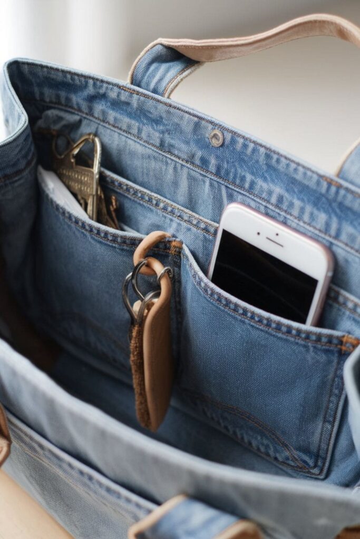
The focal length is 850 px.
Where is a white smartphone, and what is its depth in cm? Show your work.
Position in the image: (271, 265)
Endpoints: (218, 229), (323, 301)
Span in pixels = √((323 - 218)² + (301 - 229)²) = 127 px
True span ≈ 6.8 cm
Depth = focal length · true span / span in pixels = 850 · 6.8 / 127 = 45.5 cm
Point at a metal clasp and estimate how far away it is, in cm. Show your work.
Position in the image: (80, 173)
Endpoints: (73, 143), (94, 220)
Span in pixels = √((94 - 73)² + (220 - 143)²) = 80 px
True span ≈ 4.8 cm
Depth = focal length · true span / span in pixels = 850 · 4.8 / 80 = 51.0 cm
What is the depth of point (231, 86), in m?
0.672
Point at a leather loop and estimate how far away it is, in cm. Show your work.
Position in the image: (147, 248)
Endpoints: (140, 272), (156, 230)
Span in pixels = √((156 - 140)² + (272 - 230)²) = 45 px
True span ≈ 2.5 cm
Depth = focal length · true span / span in pixels = 850 · 2.5 / 45 = 47.2 cm
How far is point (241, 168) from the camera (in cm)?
45.5
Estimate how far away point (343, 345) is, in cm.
43.4
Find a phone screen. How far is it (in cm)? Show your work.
Position in the image: (262, 278)
Endpoints: (218, 252), (310, 307)
Span in pixels = √((310 - 218)² + (307 - 252)²) = 107 px
True span ≈ 5.8 cm
Depth = focal length · true span / span in pixels = 850 · 5.8 / 107 = 46.1 cm
